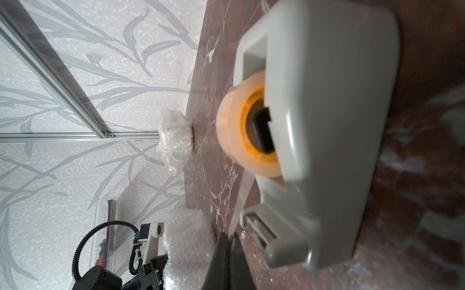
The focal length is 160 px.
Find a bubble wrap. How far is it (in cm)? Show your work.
Pixel: (175, 145)
Endpoints: (172, 173), (178, 111)
Apparent span = √((178 - 172)² + (173 - 111)²) = 62 px
Physical span ≈ 20.1 cm
Depth = focal length · physical span / apparent span = 160 · 20.1 / 62 = 51.9 cm
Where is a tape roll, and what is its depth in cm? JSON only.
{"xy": [243, 100], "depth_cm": 7.0}
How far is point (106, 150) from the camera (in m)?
0.854
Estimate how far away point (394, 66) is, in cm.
6.4
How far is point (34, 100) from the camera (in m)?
0.565
